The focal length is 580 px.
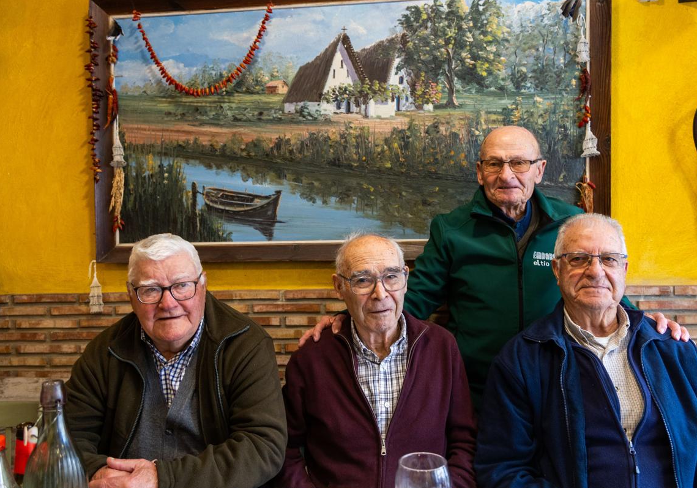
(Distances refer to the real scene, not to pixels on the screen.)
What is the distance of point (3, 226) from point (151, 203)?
0.84 metres

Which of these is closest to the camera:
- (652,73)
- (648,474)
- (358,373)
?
(648,474)

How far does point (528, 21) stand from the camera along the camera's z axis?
2598 mm

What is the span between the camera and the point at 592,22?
8.35 feet

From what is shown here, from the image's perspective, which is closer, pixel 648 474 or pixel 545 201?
pixel 648 474

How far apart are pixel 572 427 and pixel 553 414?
0.21ft

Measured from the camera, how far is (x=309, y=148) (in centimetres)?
278

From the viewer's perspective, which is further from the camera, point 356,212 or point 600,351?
point 356,212

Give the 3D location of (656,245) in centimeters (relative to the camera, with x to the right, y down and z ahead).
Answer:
(137, 1, 255)

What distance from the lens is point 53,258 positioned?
2997mm

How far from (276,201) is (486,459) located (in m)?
1.55

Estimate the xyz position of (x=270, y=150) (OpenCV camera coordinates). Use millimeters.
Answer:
(-380, -451, 2808)

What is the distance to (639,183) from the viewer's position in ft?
8.39

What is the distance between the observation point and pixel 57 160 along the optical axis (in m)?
2.98

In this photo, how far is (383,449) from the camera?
5.96ft

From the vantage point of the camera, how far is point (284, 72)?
2.80m

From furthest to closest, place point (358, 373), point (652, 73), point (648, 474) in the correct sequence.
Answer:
point (652, 73) → point (358, 373) → point (648, 474)

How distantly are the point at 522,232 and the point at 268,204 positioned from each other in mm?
1200

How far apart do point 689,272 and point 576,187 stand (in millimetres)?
614

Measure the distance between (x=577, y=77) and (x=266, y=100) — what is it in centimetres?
145

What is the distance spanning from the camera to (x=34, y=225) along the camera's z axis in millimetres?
3008

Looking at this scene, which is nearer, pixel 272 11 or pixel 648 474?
pixel 648 474

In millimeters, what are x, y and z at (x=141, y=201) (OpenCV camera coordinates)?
(-1034, -214, 2894)
